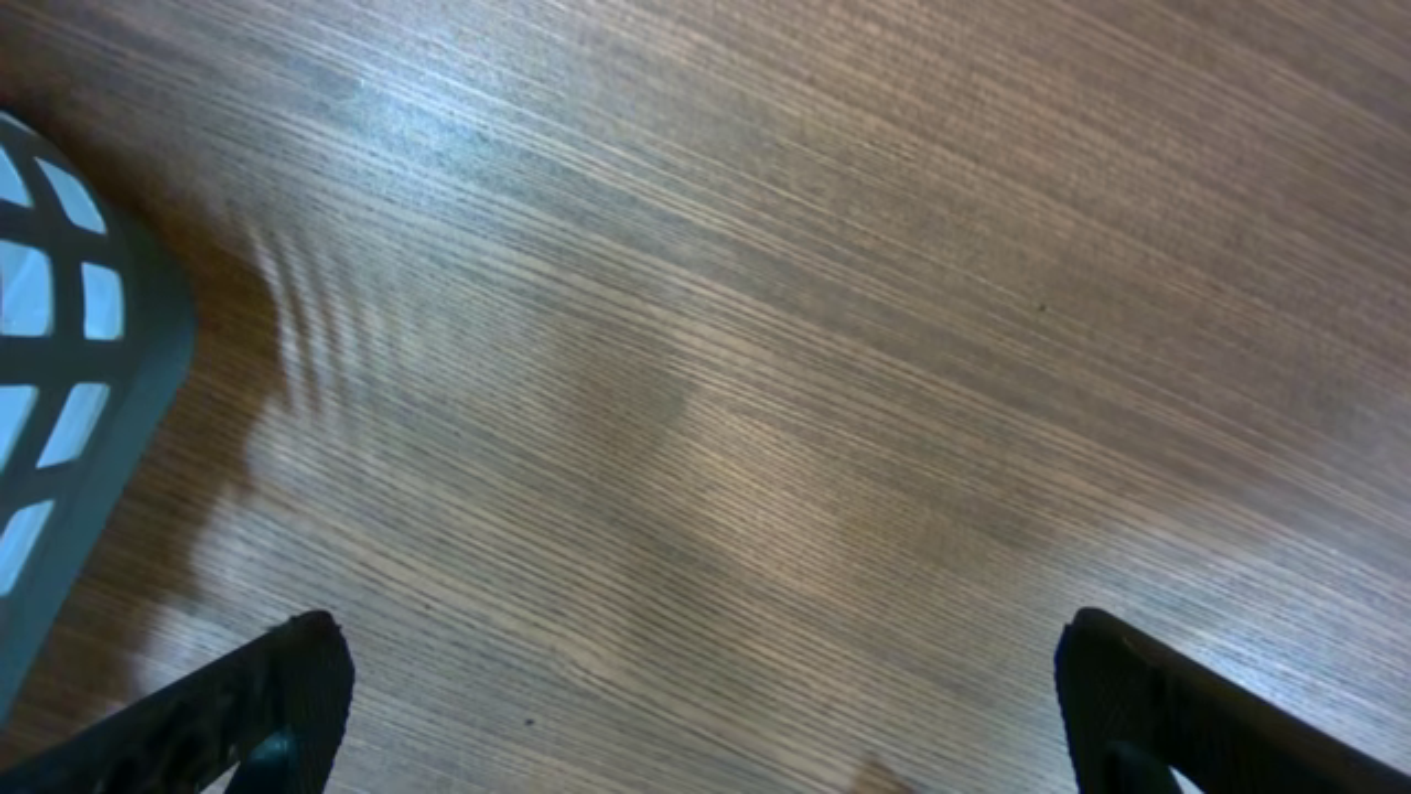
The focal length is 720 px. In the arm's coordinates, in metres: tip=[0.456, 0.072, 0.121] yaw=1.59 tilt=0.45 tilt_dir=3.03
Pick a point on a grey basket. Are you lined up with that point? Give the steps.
Grey basket: at (65, 378)
Where the gripper would land: (677, 502)
Error right in the picture ≈ -0.136 m
Error up in the picture ≈ 0.036 m
Picture right, in the arm's axes = (cos(yaw), sin(yaw)) = (cos(1.59), sin(1.59)) = (-0.019, 1.000)
Picture up, in the arm's axes = (-sin(yaw), cos(yaw)) = (-1.000, -0.019)
Move = error right * picture right + error up * picture up = -0.136 * (-0.019, 1.000) + 0.036 * (-1.000, -0.019) = (-0.033, -0.137) m
Goal = tip + move = (0.456, 0.072) + (-0.033, -0.137) = (0.423, -0.065) m
Length of the move = sqrt((-0.033)^2 + (-0.137)^2) = 0.141 m
Lined up (within 0.02 m)? 0.141 >= 0.02, so no
